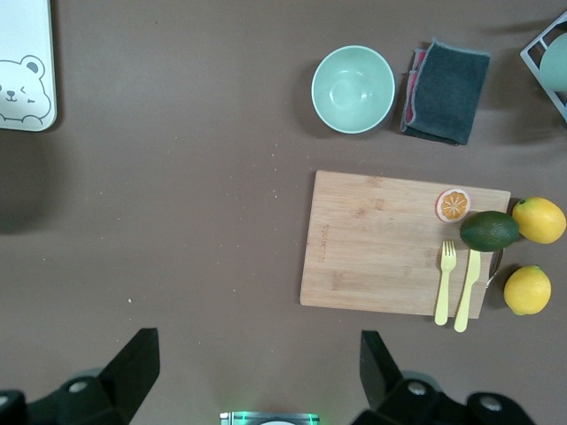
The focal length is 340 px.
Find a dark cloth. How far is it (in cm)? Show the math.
Location: (445, 89)
Edges: (408, 83), (478, 101)
Apparent size = √((478 − 408)² + (101 − 83)²) = 72 px
Physical size ≈ 11.6 cm
Distance = focal length × physical size / apparent size = 340 × 11.6 / 72 = 54.8 cm
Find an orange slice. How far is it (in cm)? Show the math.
Location: (452, 205)
Edges: (435, 205), (469, 205)
Apparent size = 469 − 435 = 34 px
Physical size ≈ 5.8 cm
Distance = focal length × physical size / apparent size = 340 × 5.8 / 34 = 58.0 cm
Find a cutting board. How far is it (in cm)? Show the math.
Location: (398, 243)
Edges: (398, 312), (411, 181)
Apparent size = √((411 − 398)² + (312 − 181)²) = 132 px
Physical size ≈ 23.6 cm
Distance = focal length × physical size / apparent size = 340 × 23.6 / 132 = 60.8 cm
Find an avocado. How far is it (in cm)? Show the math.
Location: (489, 231)
Edges: (490, 211), (490, 251)
Apparent size = 251 − 211 = 40 px
Physical size ≈ 6.4 cm
Distance = focal length × physical size / apparent size = 340 × 6.4 / 40 = 54.4 cm
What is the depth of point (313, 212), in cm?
57.0
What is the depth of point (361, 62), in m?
0.50
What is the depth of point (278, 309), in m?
0.62
